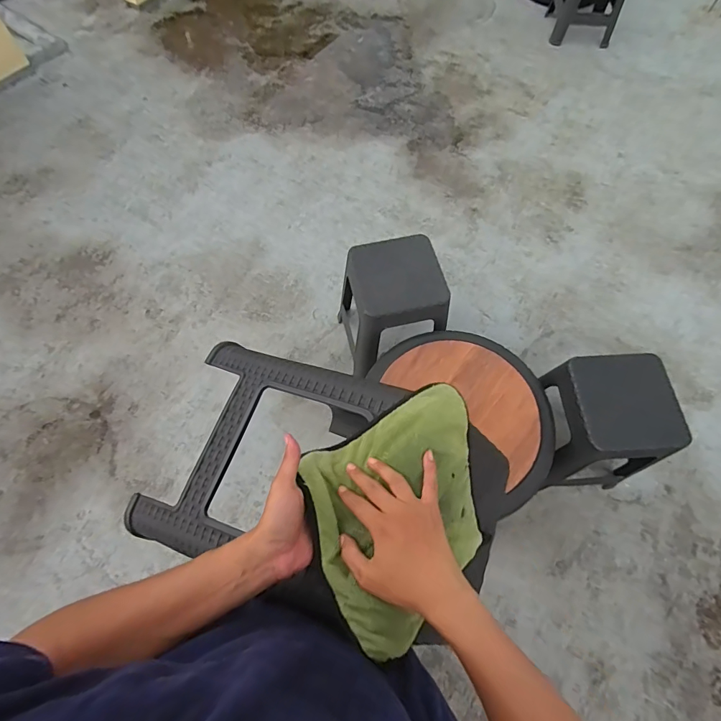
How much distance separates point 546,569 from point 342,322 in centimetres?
115.0

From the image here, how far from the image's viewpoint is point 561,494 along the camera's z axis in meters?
1.486

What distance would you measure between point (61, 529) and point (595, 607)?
1.780 m

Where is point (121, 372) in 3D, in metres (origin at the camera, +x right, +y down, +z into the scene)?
(-0.934, 0.046, 1.630)

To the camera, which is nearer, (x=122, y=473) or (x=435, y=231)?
(x=122, y=473)

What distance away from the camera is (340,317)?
172.1 cm

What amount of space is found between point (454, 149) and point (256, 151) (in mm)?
1040

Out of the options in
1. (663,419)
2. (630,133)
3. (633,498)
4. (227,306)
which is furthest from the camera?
(630,133)

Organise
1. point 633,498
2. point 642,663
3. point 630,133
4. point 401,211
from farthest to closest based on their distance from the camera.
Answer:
point 630,133
point 401,211
point 633,498
point 642,663

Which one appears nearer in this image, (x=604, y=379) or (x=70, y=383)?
(x=604, y=379)

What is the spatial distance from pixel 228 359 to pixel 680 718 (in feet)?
5.459

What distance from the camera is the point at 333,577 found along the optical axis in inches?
16.97

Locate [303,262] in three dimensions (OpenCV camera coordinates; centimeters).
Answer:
(-25.6, -44.0, 187.1)

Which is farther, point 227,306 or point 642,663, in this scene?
point 227,306

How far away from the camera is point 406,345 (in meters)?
1.266

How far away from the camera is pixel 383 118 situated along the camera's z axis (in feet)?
7.638

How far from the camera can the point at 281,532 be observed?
16.69 inches

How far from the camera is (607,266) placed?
188.4 cm

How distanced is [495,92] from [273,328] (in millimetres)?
1946

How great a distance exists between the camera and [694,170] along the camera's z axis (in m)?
2.074

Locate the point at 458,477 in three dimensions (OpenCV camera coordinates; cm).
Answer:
(12.4, 14.7, 52.7)

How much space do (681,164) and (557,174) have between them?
0.600 m

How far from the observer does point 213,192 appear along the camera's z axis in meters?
2.070
